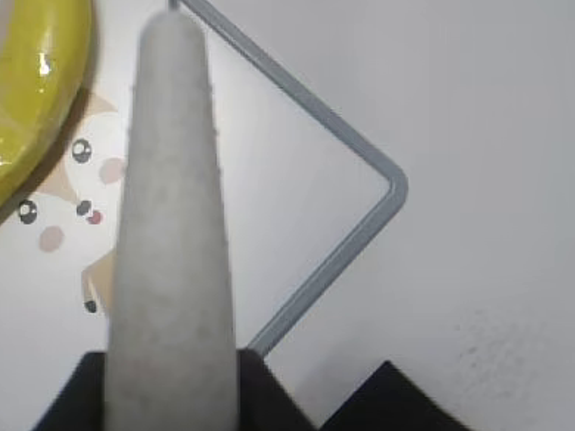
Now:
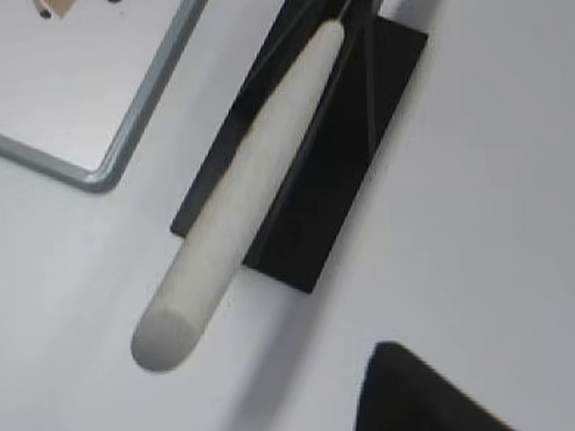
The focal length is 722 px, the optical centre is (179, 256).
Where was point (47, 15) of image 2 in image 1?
[93, 308]
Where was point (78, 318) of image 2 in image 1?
out of view
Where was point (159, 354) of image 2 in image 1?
out of view
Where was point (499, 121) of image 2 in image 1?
out of view
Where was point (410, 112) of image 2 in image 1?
out of view
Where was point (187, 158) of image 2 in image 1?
out of view
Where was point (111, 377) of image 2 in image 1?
out of view
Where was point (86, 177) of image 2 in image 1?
out of view
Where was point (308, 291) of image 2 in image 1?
out of view
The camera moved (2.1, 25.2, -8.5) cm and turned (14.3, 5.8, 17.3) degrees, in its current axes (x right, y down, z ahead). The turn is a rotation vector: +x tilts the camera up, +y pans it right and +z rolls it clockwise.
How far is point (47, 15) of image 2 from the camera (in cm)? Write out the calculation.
Same point in image 1: (93, 308)
Lens distortion: small
Corrected for the turn = (93, 308) rotated by (-14.3, -5.8, -17.3) degrees = (61, 533)
Parallax in y = 533 - 15 = 518 px
Pixels from centre = 533 - 256 = 277 px
Depth = (focal length × move down - pixels from centre × move ahead) / parallax = (722 × 25.2 - 277 × (-8.5)) / 518 = (18194.4 - (-2354.5)) / 518 = 20548.9 / 518 = 39.7 cm
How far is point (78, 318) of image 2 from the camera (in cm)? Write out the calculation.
Same point in image 1: out of view, so can't triangulate
Depth by eye ≈ 36.4 cm
